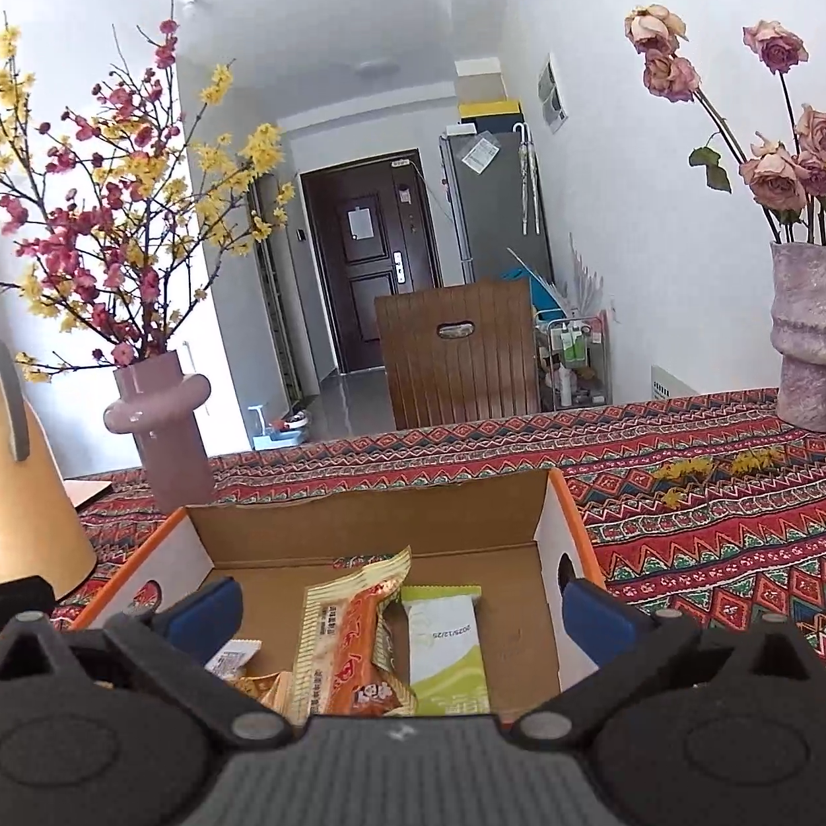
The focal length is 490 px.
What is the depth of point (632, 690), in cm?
6.2
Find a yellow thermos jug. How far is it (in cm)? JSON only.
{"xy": [0, 465], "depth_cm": 36.4}
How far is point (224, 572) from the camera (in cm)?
43.4
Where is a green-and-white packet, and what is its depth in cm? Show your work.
Location: (446, 650)
Edges: (409, 653), (480, 646)
Size in the image = sqrt((480 - 409)^2 + (653 - 646)^2) = 71 px
Real size ≈ 4.3 cm
Distance from the camera = focal length * real size / size in the image = 490 * 4.3 / 71 = 29.7 cm
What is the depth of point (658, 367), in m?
1.365
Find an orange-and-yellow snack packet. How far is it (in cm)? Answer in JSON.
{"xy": [354, 644], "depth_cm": 28.2}
